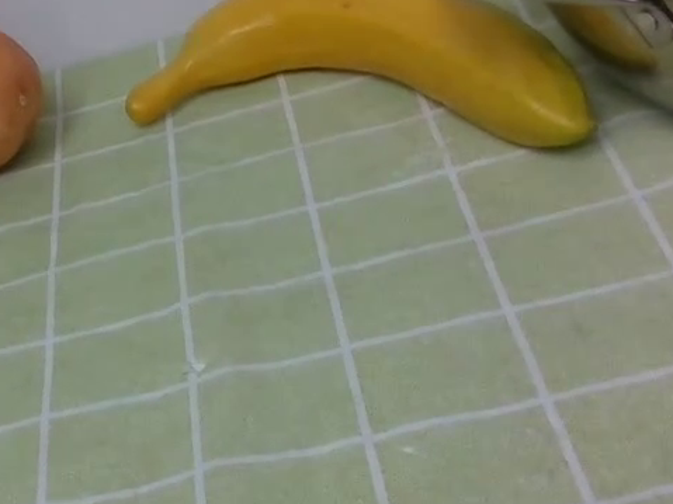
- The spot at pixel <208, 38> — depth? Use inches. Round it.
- 20in
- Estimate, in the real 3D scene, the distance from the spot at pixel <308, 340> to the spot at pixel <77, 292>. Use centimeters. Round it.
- 9cm
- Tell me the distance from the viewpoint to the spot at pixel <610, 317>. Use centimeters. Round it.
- 36cm
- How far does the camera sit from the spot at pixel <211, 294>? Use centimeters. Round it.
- 40cm
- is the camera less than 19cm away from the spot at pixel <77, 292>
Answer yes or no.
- no
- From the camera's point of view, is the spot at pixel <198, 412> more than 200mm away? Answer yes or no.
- yes
